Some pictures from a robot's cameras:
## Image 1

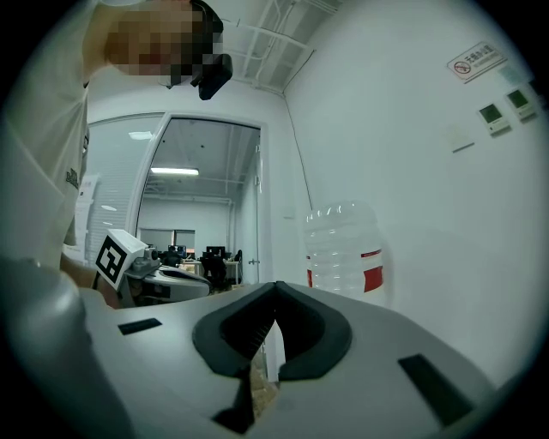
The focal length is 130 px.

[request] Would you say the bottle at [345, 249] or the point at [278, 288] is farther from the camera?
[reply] The bottle at [345, 249].
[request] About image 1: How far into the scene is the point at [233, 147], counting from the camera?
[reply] 265 centimeters.
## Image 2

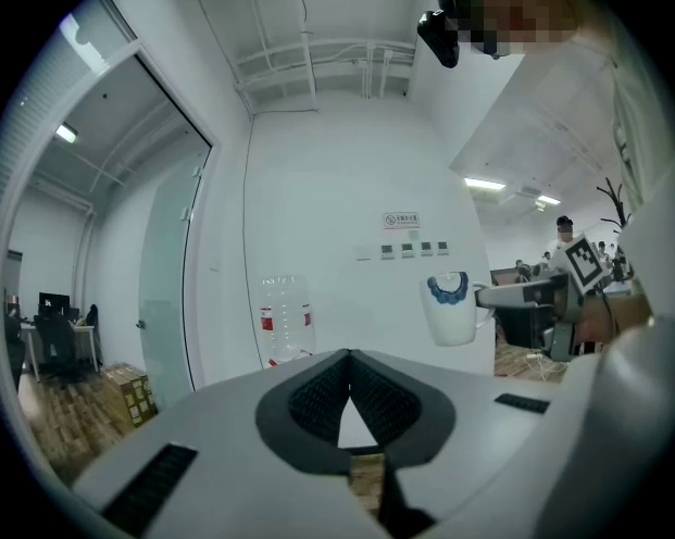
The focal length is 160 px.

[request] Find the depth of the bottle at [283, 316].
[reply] 68 centimeters.
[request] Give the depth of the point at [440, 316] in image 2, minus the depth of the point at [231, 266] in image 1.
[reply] -357 centimeters.
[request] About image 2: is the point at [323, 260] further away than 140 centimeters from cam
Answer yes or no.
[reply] No.
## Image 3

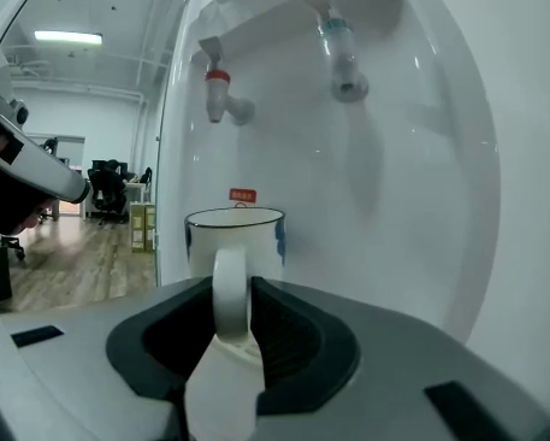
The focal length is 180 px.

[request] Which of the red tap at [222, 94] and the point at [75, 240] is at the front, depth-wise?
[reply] The red tap at [222, 94].
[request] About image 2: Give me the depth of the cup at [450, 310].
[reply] 19 centimeters.
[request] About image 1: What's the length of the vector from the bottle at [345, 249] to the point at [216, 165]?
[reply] 393 centimeters.
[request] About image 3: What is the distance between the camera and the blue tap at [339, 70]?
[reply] 9 centimeters.
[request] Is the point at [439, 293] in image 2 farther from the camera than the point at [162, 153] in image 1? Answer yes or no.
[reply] No.
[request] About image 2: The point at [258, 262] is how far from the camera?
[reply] 102 centimeters.
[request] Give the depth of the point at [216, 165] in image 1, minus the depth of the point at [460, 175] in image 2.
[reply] 229 centimeters.
